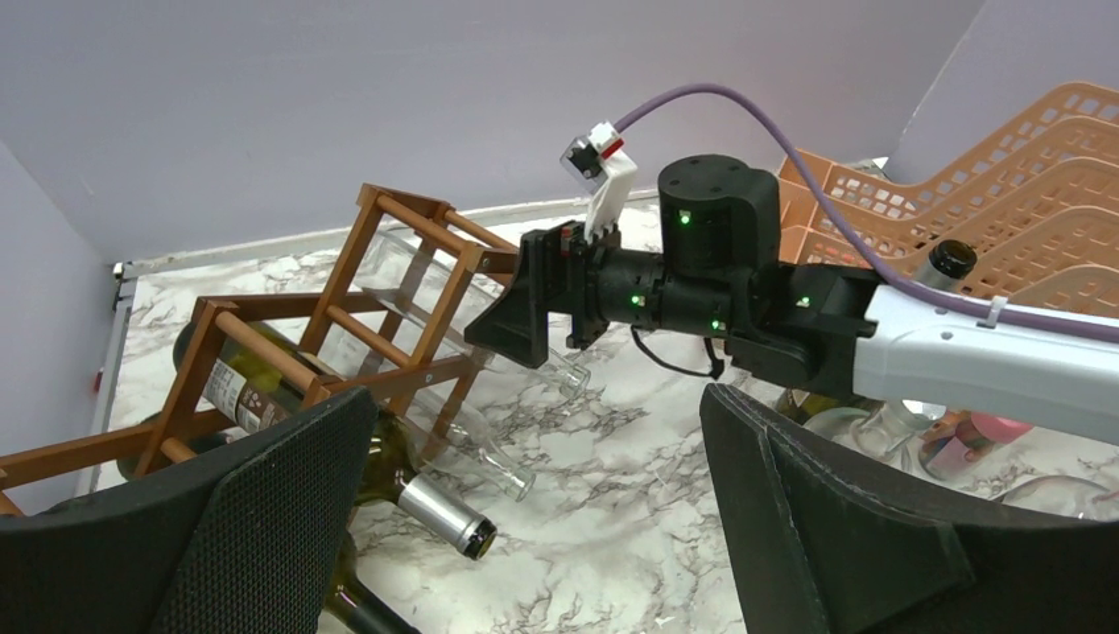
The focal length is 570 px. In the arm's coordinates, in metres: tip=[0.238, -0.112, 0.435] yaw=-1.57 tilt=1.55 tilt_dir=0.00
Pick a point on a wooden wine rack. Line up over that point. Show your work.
Wooden wine rack: pixel (483, 256)
Going straight down, the gripper lands: below the image
Gap right in the image ~ -0.038 m
Gap up in the image ~ 0.239 m
Image right, in the arm's axes = (cos(yaw), sin(yaw)) = (cos(-1.57), sin(-1.57)) = (0.001, -1.000)
Image up, in the arm's axes = (-sin(yaw), cos(yaw)) = (1.000, 0.001)
Move = gap right * image right + gap up * image up = -0.038 * (0.001, -1.000) + 0.239 * (1.000, 0.001) = (0.239, 0.038) m
Goal = tip + move = (0.238, -0.112) + (0.239, 0.038) = (0.477, -0.074) m
Length of the move = sqrt(0.239**2 + 0.038**2) = 0.242 m
Lined up already (within 0.02 m)? 0.242 >= 0.02, so no
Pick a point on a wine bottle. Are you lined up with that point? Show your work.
Wine bottle: pixel (250, 392)
Going straight down, the gripper lands: below the image
Gap right in the image ~ -0.201 m
Gap up in the image ~ 0.142 m
Image right, in the arm's axes = (cos(yaw), sin(yaw)) = (cos(-1.57), sin(-1.57)) = (0.001, -1.000)
Image up, in the arm's axes = (-sin(yaw), cos(yaw)) = (1.000, 0.001)
Move = gap right * image right + gap up * image up = -0.201 * (0.001, -1.000) + 0.142 * (1.000, 0.001) = (0.142, 0.201) m
Goal = tip + move = (0.238, -0.112) + (0.142, 0.201) = (0.380, 0.089) m
Length of the move = sqrt(0.142**2 + 0.201**2) = 0.246 m
Lined up (within 0.02 m)? 0.246 >= 0.02, so no
